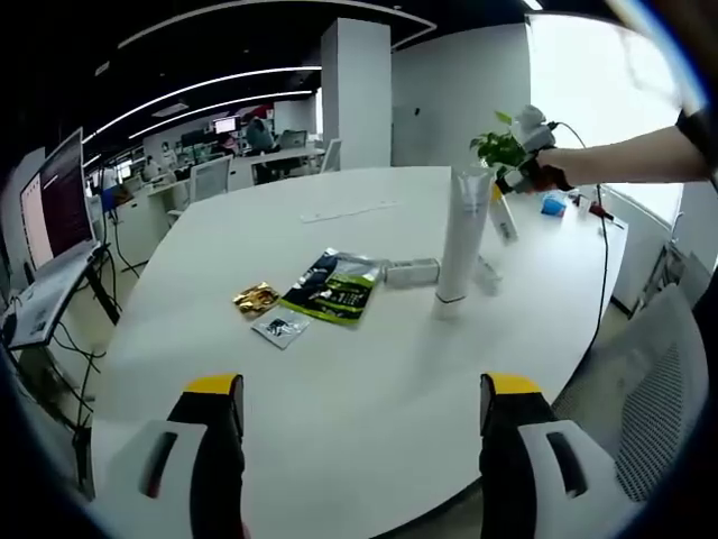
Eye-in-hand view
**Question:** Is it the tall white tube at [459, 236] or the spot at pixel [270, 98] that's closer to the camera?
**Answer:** Looks like the tall white tube at [459, 236].

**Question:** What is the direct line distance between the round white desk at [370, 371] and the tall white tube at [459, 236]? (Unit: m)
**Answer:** Approximately 0.165 meters.

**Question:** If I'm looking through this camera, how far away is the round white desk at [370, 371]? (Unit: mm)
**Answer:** Roughly 232 millimeters.

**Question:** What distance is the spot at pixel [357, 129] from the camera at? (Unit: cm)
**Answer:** Its depth is about 259.4 centimeters.

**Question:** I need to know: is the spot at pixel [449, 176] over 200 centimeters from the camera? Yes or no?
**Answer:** No.

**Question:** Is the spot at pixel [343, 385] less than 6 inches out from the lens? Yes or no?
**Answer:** No.

